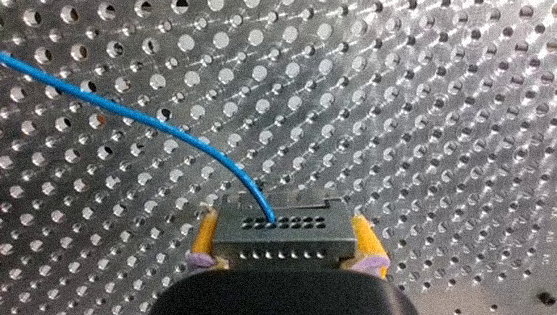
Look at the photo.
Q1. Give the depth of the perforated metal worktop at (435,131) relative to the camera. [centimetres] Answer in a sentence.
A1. That's 25.7cm.

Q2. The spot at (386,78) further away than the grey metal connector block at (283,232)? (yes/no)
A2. yes

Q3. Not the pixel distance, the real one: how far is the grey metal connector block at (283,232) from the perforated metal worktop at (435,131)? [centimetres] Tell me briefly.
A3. Roughly 17.8cm.

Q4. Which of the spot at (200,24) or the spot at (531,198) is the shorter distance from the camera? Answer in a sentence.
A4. It's the spot at (200,24).

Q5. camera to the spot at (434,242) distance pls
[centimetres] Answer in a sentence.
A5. The camera is 28.7cm from the spot at (434,242).

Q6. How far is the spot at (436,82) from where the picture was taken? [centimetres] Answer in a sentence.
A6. I'd say 24.5cm.

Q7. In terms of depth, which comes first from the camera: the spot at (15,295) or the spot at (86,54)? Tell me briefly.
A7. Looks like the spot at (86,54).

